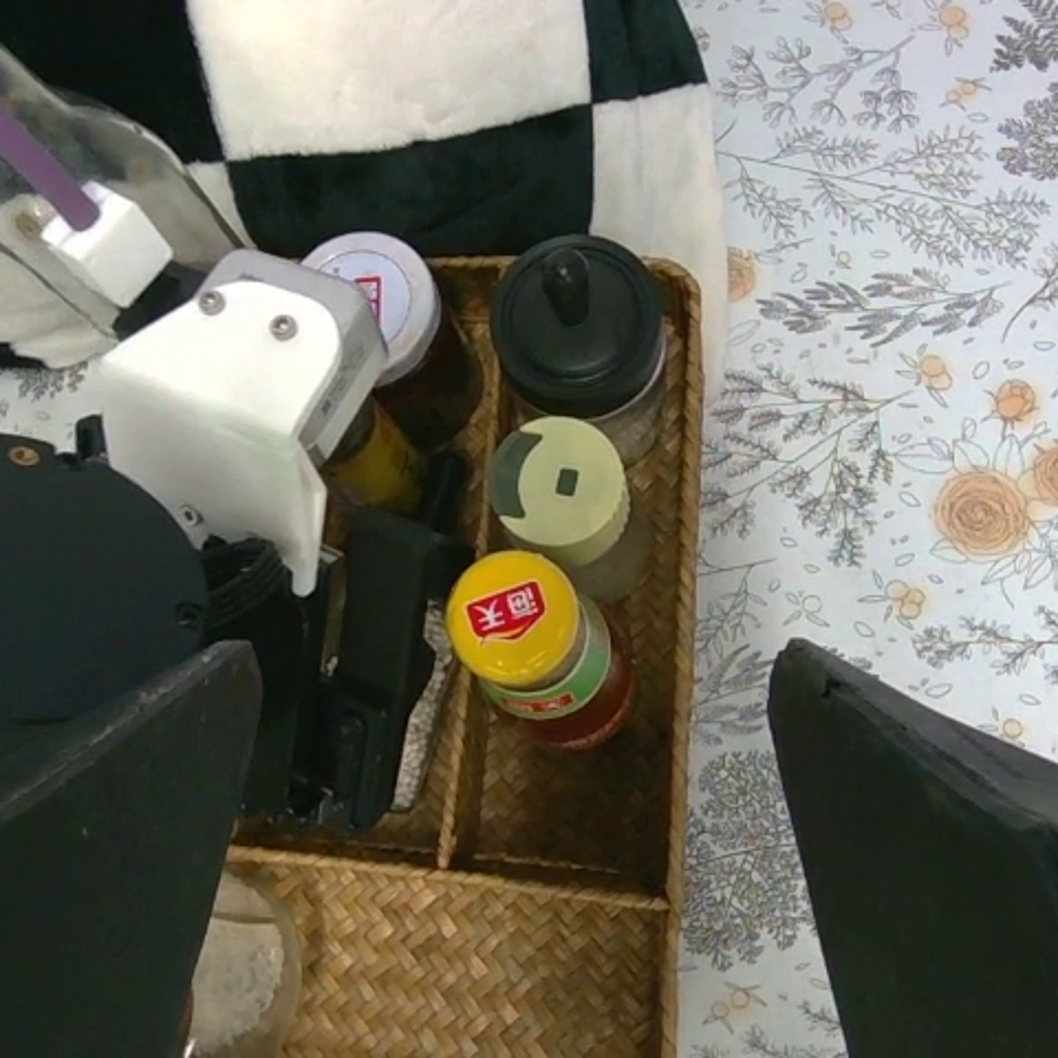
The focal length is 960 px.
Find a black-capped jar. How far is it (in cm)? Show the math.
Location: (578, 329)
Opposite edges: (571, 416), (588, 236)
Apparent size = √((588 − 571)² + (416 − 236)²) = 181 px
Real size ≈ 6.4 cm
Distance = focal length × real size / apparent size = 960 × 6.4 / 181 = 33.9 cm
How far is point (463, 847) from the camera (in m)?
0.377
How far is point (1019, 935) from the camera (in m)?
0.075
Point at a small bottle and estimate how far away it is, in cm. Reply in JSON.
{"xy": [541, 644], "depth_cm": 25.5}
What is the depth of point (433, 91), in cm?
35.2
